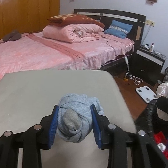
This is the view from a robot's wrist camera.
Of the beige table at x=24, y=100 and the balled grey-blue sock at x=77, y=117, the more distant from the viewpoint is the beige table.
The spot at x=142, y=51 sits 130 cm from the camera.
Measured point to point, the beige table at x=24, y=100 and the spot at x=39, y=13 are 323 cm apart.
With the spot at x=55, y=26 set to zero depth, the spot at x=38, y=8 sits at 116 cm.
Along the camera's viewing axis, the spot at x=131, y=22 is 147 cm out.
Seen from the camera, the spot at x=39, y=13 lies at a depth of 237 cm.
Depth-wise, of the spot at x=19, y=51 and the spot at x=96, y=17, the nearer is the spot at x=19, y=51.
